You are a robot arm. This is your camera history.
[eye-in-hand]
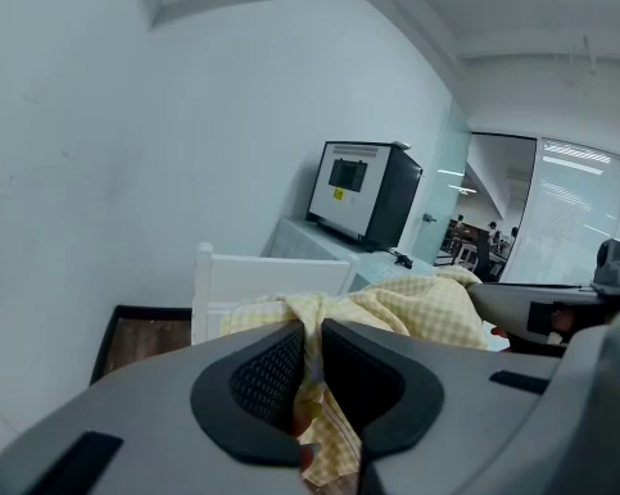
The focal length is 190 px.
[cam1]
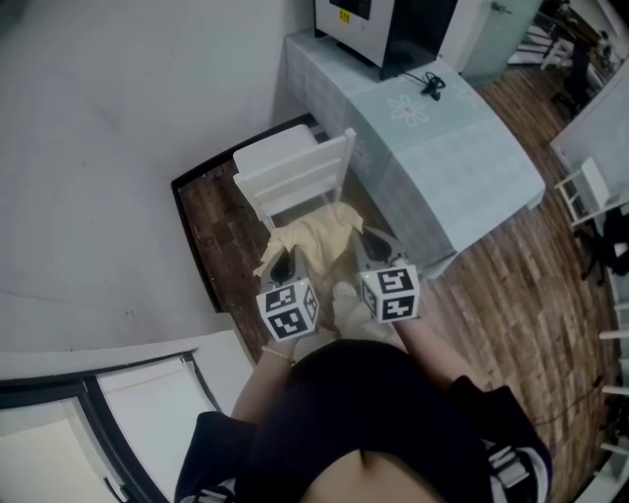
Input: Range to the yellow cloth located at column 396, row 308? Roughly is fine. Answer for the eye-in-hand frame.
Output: roughly 12 cm
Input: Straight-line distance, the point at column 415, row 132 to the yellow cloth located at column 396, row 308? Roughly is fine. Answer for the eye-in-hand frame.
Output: roughly 193 cm
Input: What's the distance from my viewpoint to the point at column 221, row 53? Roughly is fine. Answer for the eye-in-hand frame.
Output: roughly 62 cm
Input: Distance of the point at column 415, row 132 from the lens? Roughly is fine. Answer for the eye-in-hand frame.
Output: roughly 145 cm
